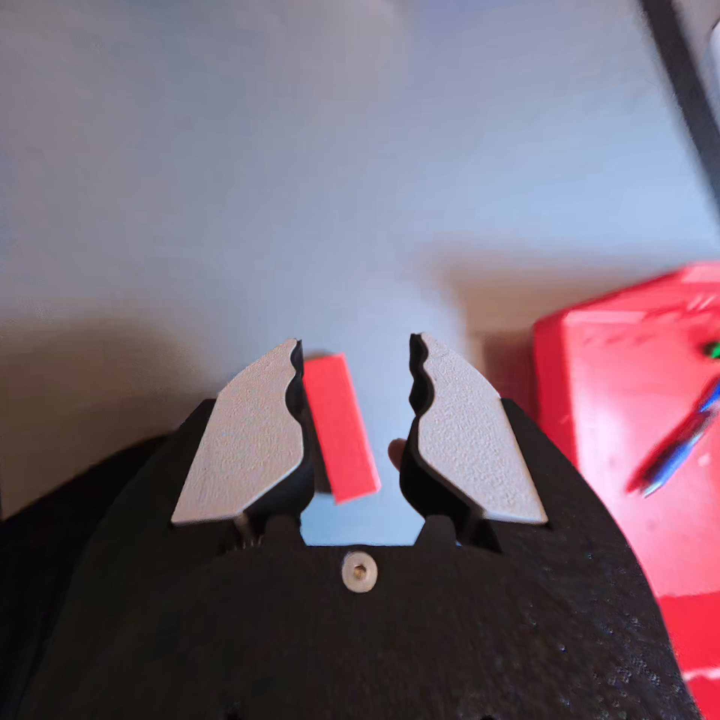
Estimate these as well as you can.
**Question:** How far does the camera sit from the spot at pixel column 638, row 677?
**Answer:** The camera is separated from the spot at pixel column 638, row 677 by 41 millimeters.

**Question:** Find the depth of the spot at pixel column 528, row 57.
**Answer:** The spot at pixel column 528, row 57 is at a depth of 263 millimeters.

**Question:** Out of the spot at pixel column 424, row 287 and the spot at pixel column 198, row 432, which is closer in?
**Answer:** Of the spot at pixel column 424, row 287 and the spot at pixel column 198, row 432, nearest the camera position is the spot at pixel column 198, row 432.

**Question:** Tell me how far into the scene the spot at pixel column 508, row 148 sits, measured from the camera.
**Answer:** The estimated depth of the spot at pixel column 508, row 148 from the camera is 250 millimeters.

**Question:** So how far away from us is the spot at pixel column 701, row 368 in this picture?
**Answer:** Along the camera's viewing axis, the spot at pixel column 701, row 368 is 239 millimeters out.

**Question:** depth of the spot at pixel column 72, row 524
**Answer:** The depth of the spot at pixel column 72, row 524 is 165 millimeters.

